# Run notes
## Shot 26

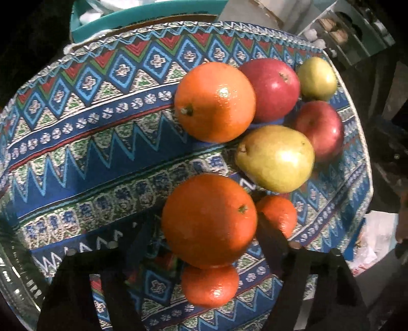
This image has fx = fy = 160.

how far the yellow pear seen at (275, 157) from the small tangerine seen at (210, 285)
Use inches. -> 4.0 in.
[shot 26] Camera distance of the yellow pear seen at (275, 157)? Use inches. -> 4.0 in.
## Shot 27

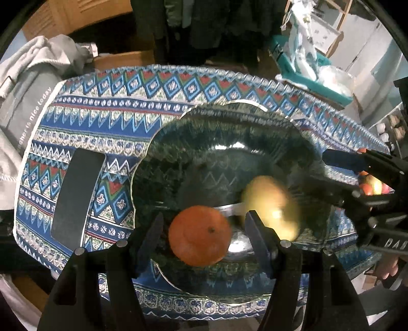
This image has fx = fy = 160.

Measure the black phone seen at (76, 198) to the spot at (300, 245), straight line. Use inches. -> 13.1 in.
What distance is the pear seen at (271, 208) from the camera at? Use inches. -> 5.6 in.
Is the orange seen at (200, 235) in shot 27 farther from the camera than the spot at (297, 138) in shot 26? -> Yes.
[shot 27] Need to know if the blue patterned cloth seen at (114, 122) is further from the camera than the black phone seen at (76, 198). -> Yes.
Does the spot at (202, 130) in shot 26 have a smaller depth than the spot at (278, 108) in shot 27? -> Yes.
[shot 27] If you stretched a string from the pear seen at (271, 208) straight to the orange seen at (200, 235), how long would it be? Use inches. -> 2.9 in.
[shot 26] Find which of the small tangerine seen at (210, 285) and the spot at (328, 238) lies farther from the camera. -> The spot at (328, 238).
